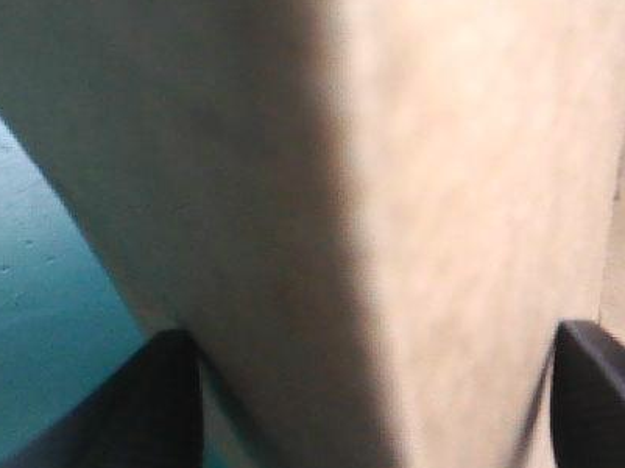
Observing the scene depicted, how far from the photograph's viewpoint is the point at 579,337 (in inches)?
4.23

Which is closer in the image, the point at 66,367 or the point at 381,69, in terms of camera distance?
the point at 381,69

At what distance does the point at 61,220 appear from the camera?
0.33 m

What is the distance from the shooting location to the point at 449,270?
0.07 meters

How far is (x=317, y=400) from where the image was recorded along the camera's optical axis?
0.288 feet

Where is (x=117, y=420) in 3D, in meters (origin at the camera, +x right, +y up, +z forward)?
(-0.022, -0.021, 0.092)

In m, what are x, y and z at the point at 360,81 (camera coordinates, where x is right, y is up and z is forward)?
(0.003, 0.010, 0.050)

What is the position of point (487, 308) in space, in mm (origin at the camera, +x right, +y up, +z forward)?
(19, -8, 83)

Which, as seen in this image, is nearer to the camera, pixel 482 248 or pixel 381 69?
pixel 381 69

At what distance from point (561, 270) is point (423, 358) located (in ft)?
0.12

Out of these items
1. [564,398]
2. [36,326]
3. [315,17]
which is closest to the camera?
[315,17]

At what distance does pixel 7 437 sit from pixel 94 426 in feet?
0.81

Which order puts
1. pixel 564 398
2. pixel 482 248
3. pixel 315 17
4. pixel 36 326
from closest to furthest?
pixel 315 17, pixel 482 248, pixel 564 398, pixel 36 326

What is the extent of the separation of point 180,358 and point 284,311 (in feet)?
0.12

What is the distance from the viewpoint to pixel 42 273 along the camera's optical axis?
32.4 cm

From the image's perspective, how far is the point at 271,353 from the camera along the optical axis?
0.09m

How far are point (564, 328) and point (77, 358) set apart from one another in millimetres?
253

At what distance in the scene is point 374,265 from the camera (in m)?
0.06

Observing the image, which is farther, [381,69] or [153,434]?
[153,434]

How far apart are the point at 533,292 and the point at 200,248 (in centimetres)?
4.1

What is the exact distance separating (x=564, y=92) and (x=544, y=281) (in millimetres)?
29

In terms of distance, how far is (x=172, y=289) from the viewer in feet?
0.37

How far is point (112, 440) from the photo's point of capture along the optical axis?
88 mm
